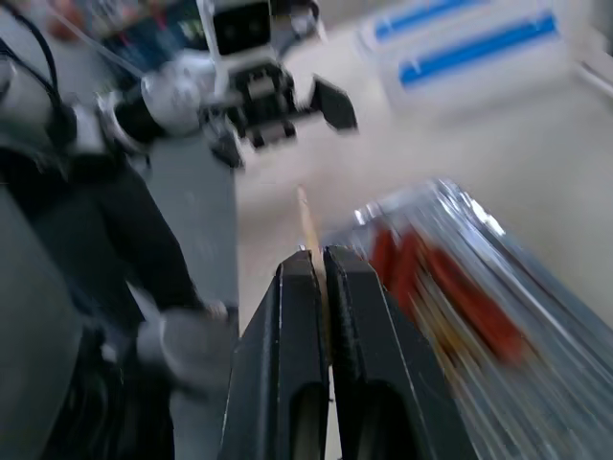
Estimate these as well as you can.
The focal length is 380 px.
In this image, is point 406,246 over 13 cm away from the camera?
Yes.
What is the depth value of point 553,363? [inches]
8.2
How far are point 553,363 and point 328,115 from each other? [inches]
8.5
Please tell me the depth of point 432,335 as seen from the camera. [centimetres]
24.6
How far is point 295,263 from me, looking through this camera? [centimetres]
8.1
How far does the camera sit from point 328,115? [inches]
11.3
